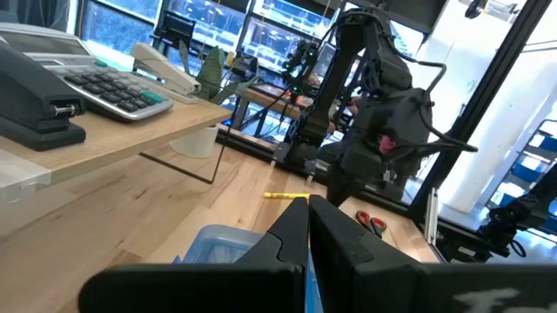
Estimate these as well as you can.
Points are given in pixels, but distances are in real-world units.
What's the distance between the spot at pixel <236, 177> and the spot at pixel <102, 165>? The straight-line distance between the spot at pixel <236, 177> and the spot at pixel <102, 165> is 405 millimetres.
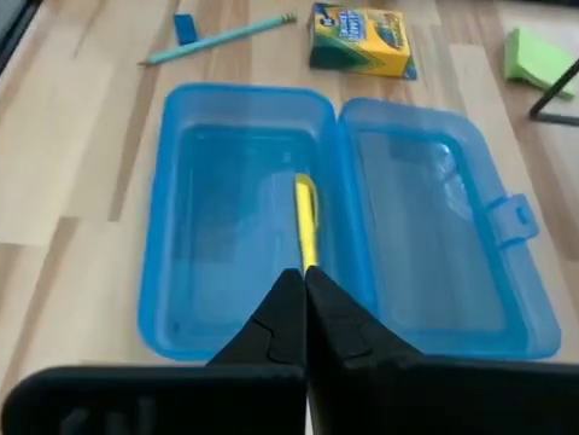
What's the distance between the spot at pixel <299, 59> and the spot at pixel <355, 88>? The straight-line distance between the spot at pixel <299, 59> and the spot at pixel <355, 88> is 66 millimetres.
